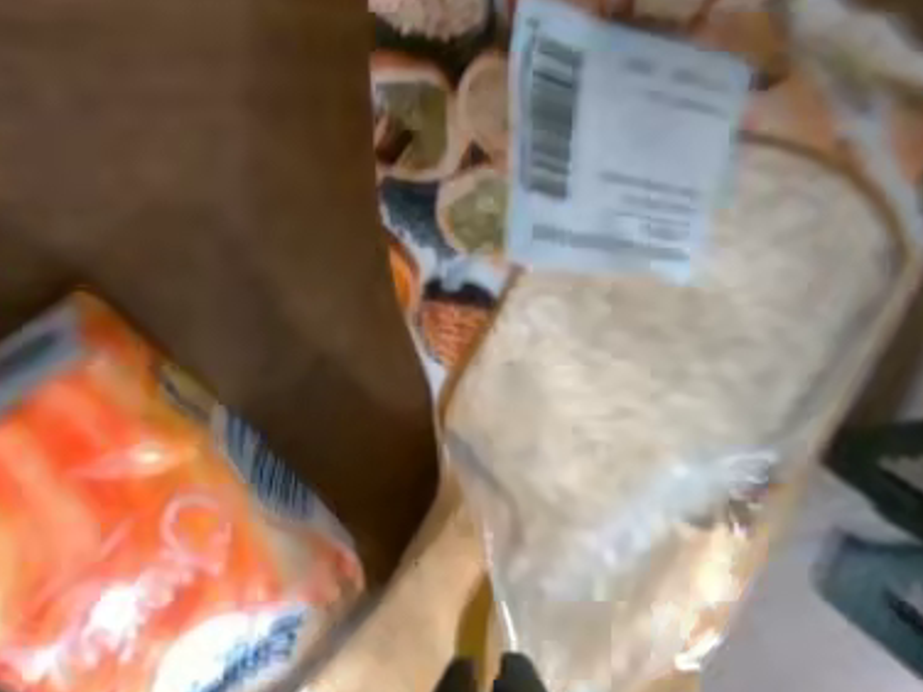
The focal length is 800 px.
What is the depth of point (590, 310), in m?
0.16
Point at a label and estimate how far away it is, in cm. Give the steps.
Position in the image: (627, 99)
Endpoints: (571, 269), (638, 33)
Apparent span = sqrt((638 - 571)^2 + (269 - 33)^2) = 245 px
True span: about 4.3 cm
Depth = focal length * true span / apparent span = 800 * 4.3 / 245 = 14.0 cm
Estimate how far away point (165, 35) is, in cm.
11.9
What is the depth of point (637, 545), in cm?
18.7
